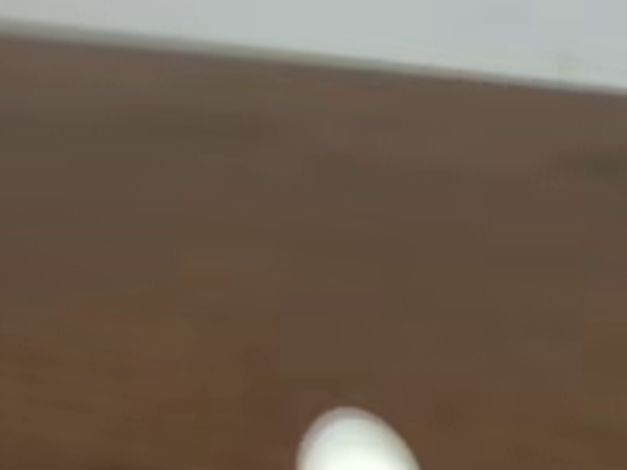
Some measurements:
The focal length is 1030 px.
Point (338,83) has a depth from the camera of 614 millimeters.
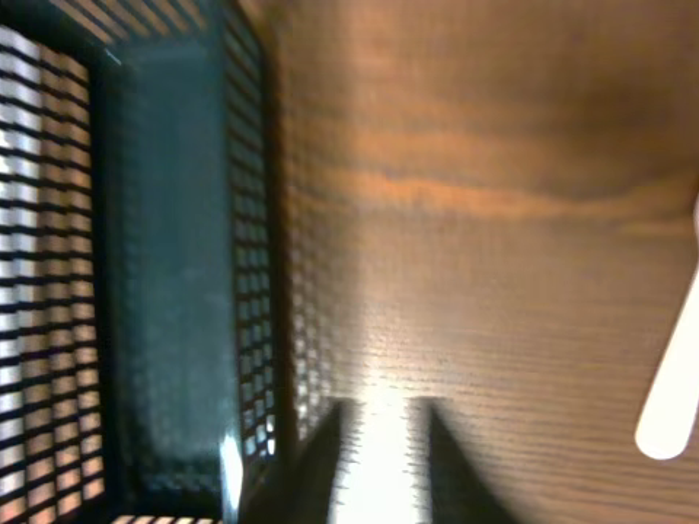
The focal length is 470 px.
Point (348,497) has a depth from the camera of 260 millimeters.
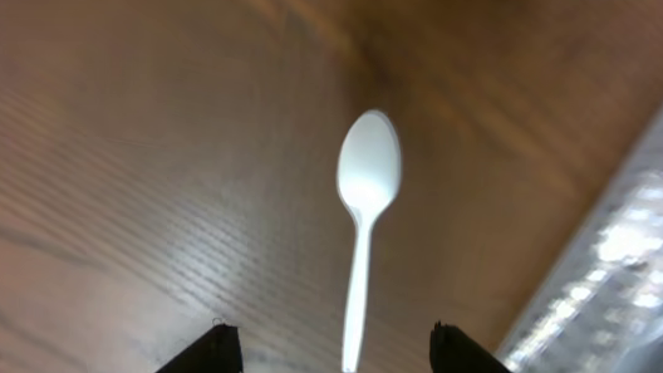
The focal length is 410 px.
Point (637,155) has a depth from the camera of 258 millimeters.
